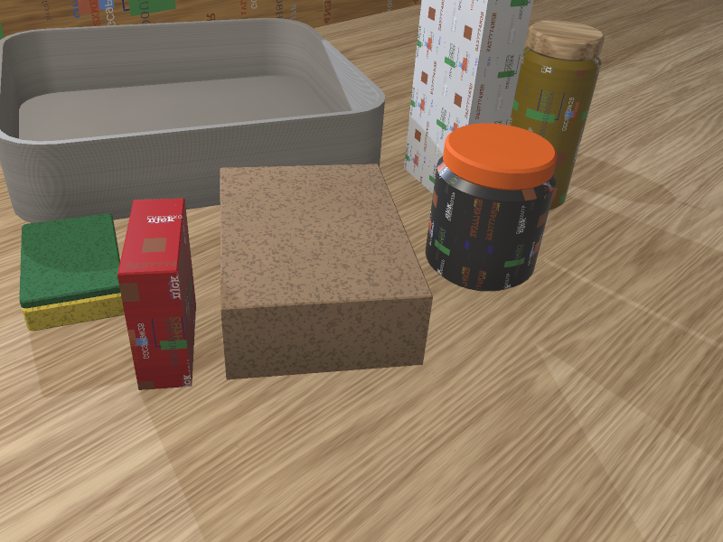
At what distance from the camera does the jar at [490, 206] appear, in centimetres? Answer in a sentence. Relative to the camera, the jar at [490, 206] sits at a depth of 43.0 centimetres.
Estimate depth: the bin at [173, 94]. Give it in centimetres. Answer in a sentence. From where the picture was taken, the bin at [173, 94] is about 72.7 centimetres away.
distance from camera to the spot at [330, 327], in centimetres? Answer in a sentence. The estimated depth of the spot at [330, 327] from the camera is 38.0 centimetres.
Depth reading at the box at [159, 293], in centimetres? Answer in a sentence. The camera sees the box at [159, 293] at a depth of 34.3 centimetres.
Along the camera's optical axis, how much farther is the spot at [666, 89] than the spot at [358, 259], in centimetres? Answer in a sentence. The spot at [666, 89] is more remote from the camera than the spot at [358, 259] by 43.5 centimetres.
Are the camera and the spot at [182, 312] less than 50 centimetres apart? yes
